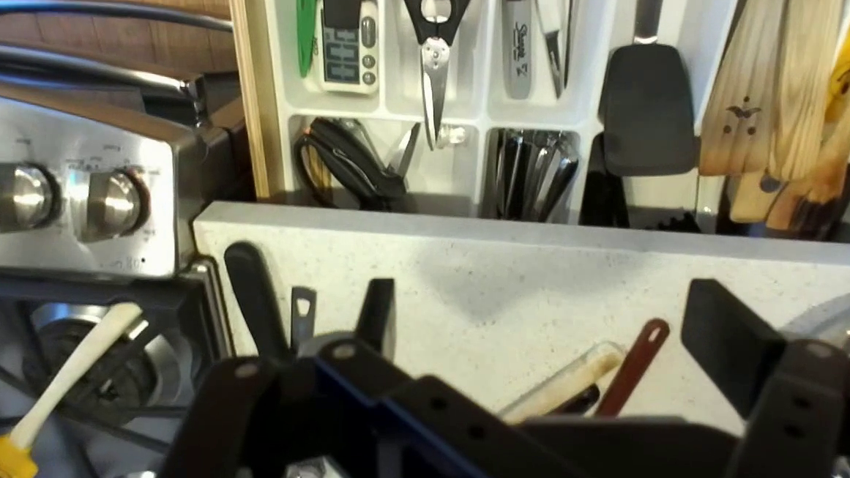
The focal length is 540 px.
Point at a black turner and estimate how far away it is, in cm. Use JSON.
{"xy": [646, 112], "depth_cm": 51.2}
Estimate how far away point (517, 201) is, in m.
0.562
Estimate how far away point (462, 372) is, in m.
0.484
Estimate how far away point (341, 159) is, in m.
0.506
